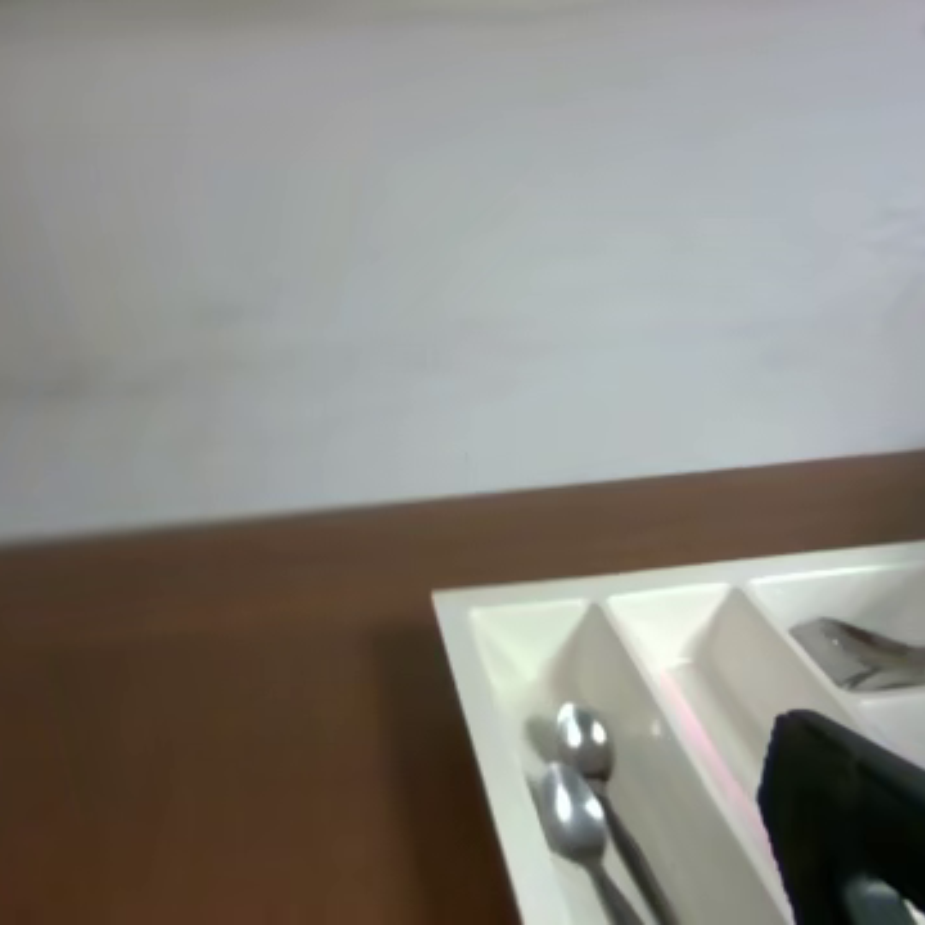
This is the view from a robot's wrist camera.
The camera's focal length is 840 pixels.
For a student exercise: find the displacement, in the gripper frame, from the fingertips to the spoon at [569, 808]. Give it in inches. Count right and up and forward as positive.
3.5, -9.1, 7.8
